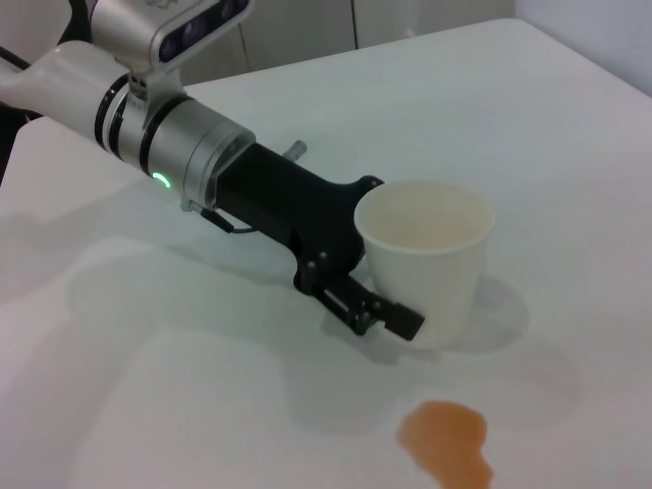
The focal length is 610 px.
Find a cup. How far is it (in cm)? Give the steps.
Location: (424, 231)
Edge pixels: (365, 250), (478, 276)
Span in the image = √((478 − 365)² + (276 − 250)²) = 116 px
Real span ≈ 6.6 cm
Distance from the camera = focal length × real span / span in the image = 610 × 6.6 / 116 = 34.7 cm
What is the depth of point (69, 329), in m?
0.423
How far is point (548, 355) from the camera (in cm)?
36.9
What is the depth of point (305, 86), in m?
0.697
